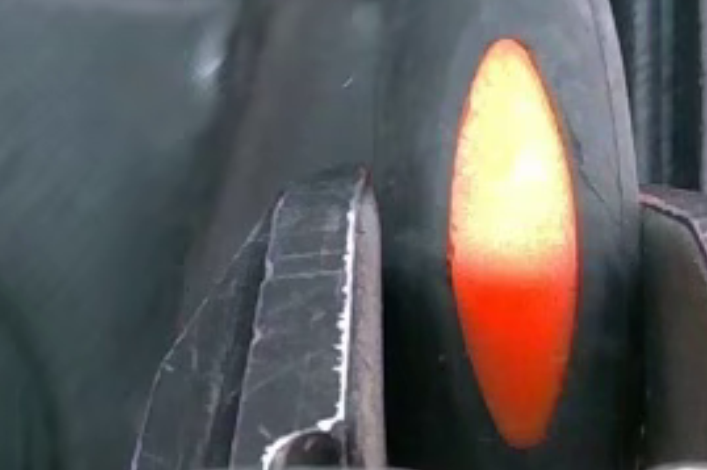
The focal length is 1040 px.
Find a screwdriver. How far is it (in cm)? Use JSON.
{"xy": [503, 174], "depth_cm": 8.4}
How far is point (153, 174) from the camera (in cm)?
10.1
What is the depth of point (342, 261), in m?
0.076
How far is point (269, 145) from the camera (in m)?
0.109
